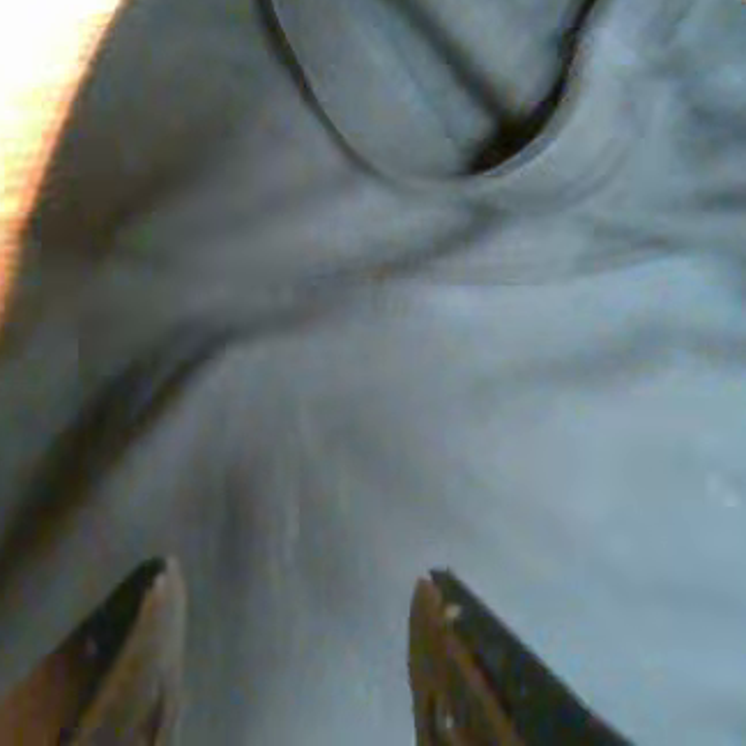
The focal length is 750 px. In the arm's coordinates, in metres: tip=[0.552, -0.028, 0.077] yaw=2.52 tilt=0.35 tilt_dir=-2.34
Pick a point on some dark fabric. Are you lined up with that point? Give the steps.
Dark fabric: at (602, 378)
Going straight down, the gripper lands at: (278, 437)
Offset right in the image ≈ 0.078 m
Offset up in the image ≈ 0.014 m
Image right, in the arm's axes = (cos(yaw), sin(yaw)) = (cos(2.52), sin(2.52)) = (-0.813, 0.582)
Image up, in the arm's axes = (-sin(yaw), cos(yaw)) = (-0.582, -0.813)
Move = offset right * image right + offset up * image up = 0.078 * (-0.813, 0.582) + 0.014 * (-0.582, -0.813) = (-0.072, 0.034) m
New position = tip + move = (0.552, -0.028) + (-0.072, 0.034) = (0.480, 0.006) m
Length of the move = sqrt((-0.072)^2 + 0.034^2) = 0.080 m
Lined up (within 0.02 m)? 0.080 >= 0.02, so no
